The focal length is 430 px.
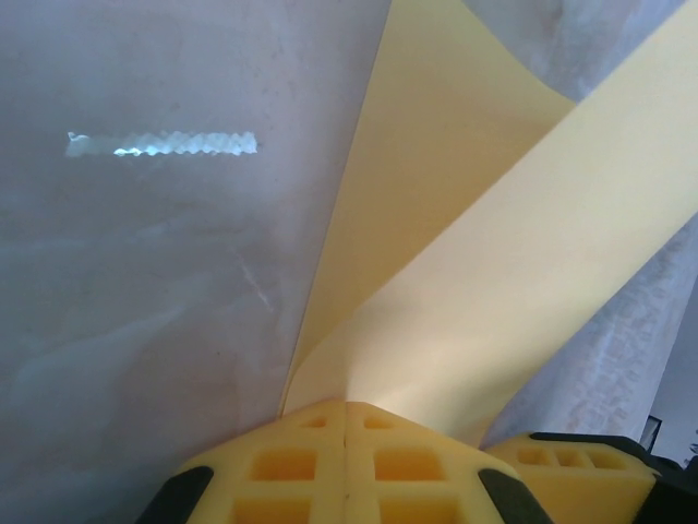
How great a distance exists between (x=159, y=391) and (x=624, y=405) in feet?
1.264

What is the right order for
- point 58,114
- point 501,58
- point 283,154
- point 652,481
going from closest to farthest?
point 58,114 < point 283,154 < point 501,58 < point 652,481

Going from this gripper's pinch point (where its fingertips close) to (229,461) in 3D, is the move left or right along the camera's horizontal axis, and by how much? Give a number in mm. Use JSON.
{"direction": "left", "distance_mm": 18}

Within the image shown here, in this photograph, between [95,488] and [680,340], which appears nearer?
[95,488]

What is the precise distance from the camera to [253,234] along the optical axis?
6.7 centimetres

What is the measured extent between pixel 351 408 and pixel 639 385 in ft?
1.256

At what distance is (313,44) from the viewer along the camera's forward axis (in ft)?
0.211

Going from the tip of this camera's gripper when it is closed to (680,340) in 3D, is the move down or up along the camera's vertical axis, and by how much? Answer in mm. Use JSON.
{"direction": "down", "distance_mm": 53}

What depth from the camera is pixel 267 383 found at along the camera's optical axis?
78mm

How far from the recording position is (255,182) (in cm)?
6.5

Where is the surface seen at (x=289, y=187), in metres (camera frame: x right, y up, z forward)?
(-0.008, 0.013, 0.069)

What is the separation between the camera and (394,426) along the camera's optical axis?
7.7 cm

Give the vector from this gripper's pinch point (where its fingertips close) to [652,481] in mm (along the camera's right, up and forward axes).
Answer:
(87, -27, 27)

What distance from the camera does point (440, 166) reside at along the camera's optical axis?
0.288 ft

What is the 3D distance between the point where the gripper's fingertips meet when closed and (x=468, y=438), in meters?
0.070

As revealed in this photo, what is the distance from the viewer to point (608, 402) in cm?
29.2

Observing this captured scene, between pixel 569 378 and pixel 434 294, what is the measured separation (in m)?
0.150

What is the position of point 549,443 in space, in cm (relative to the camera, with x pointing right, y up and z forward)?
(6.8, -5.8, 14.0)

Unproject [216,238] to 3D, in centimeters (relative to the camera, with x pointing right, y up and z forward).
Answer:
(-1.8, 0.4, 6.3)

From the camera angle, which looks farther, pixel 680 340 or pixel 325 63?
pixel 680 340

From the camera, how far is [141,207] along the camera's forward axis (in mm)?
55

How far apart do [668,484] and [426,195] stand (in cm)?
11.0

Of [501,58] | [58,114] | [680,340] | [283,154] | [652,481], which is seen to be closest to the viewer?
[58,114]

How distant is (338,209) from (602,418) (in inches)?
12.02

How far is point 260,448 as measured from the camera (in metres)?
0.070

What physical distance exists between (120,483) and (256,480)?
0.071 feet
